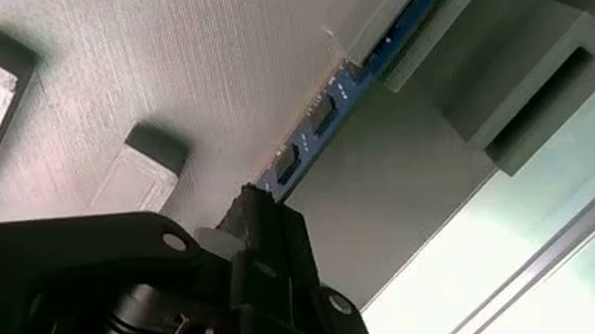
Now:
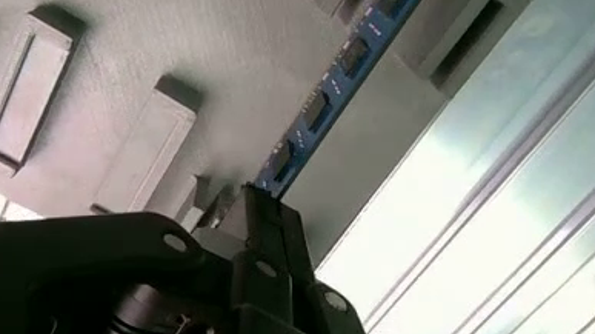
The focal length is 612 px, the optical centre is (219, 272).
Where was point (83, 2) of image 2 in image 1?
[35, 27]
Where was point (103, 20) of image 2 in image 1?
[61, 51]
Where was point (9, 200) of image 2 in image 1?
out of view
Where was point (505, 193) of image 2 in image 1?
[558, 279]
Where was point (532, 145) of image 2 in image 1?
out of view
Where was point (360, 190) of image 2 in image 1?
[381, 270]
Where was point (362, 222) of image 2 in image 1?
[380, 305]
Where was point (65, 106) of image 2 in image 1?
[13, 157]
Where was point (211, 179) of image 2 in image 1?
hidden
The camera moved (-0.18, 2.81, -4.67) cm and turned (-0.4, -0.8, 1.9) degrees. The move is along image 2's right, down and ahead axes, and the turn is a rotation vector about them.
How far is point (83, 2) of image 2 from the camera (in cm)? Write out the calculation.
Same point in image 1: (35, 27)
Lens distortion: small
With the camera's turn undone = (35, 27) rotated by (0.4, 0.8, -1.9) degrees = (36, 29)
Shift in x = 36 − 83 = -47 px
Pixels from centre = 36 − 219 = -183 px
Depth = (focal length × move right − pixels from centre × move ahead) ÷ shift = (612 × (-0.18) − (-183) × (-4.67)) ÷ (-47) = (-110.16 − 854.61) ÷ (-47) = -964.77 ÷ (-47) = 20.5 cm
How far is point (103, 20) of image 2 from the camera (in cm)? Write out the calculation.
Same point in image 1: (61, 51)
Lens distortion: small
With the camera's turn undone = (61, 51) rotated by (0.4, 0.8, -1.9) degrees = (62, 52)
Shift in x = 62 − 103 = -41 px
Pixels from centre = 62 − 219 = -157 px
Depth = (focal length × move right − pixels from centre × move ahead) ÷ shift = (612 × (-0.18) − (-157) × (-4.67)) ÷ (-41) = (-110.16 − 733.19) ÷ (-41) = -843.35 ÷ (-41) = 20.6 cm
